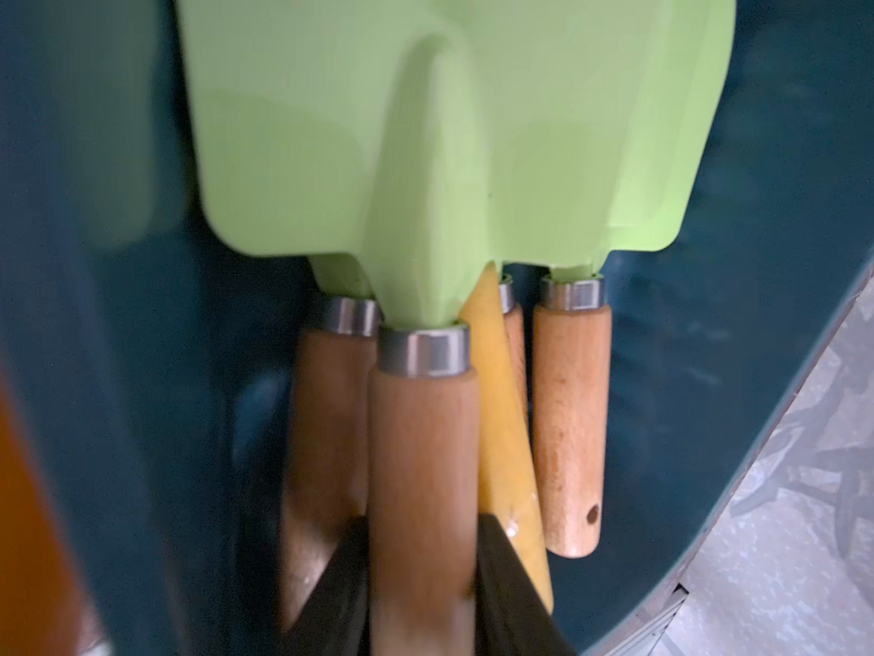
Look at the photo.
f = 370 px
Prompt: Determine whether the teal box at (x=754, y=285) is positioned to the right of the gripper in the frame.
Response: Yes.

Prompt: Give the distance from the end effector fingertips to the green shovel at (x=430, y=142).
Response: 8.6 cm.

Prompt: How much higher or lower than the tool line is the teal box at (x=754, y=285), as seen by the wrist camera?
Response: Up 4.6 cm.

